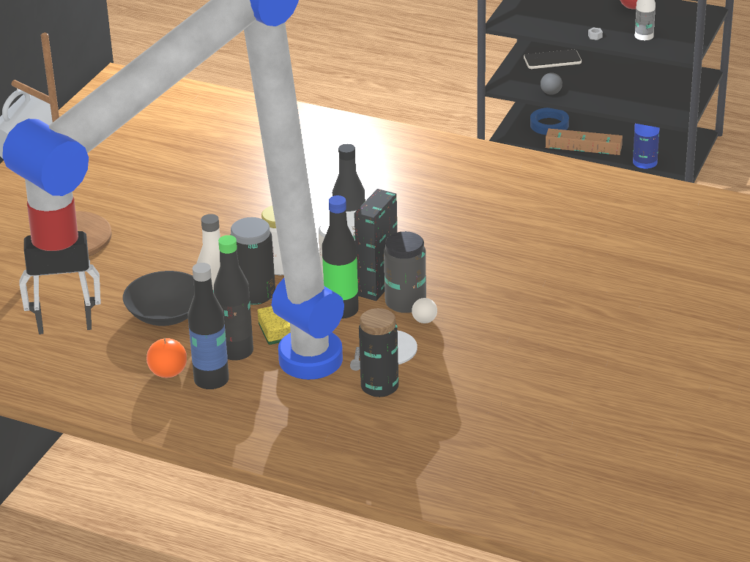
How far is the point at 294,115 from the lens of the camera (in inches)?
126.76

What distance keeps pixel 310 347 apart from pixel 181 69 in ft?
2.21

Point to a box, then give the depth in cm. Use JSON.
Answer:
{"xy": [373, 240], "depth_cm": 362.0}

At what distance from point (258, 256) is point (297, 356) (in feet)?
0.73

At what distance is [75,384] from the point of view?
352.1 cm

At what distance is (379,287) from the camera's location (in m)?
3.69

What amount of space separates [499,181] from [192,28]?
1.13 metres

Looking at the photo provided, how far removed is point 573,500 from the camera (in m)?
3.25

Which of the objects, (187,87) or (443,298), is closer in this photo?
(443,298)

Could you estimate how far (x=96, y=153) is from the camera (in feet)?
13.56

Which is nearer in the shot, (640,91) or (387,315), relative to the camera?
(387,315)

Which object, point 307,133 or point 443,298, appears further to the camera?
point 307,133

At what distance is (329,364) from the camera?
350.5cm

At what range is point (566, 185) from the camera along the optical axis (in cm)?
399.1

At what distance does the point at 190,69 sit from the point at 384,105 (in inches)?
107.91

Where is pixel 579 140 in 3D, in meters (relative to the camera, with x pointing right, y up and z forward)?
(0.543, 0.374, 5.473)

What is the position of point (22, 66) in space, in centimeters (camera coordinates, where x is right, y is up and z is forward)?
(-70.1, 42.6, 410.6)

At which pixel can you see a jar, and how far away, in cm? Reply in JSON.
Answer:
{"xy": [379, 353], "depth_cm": 341.0}

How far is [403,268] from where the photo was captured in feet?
11.82
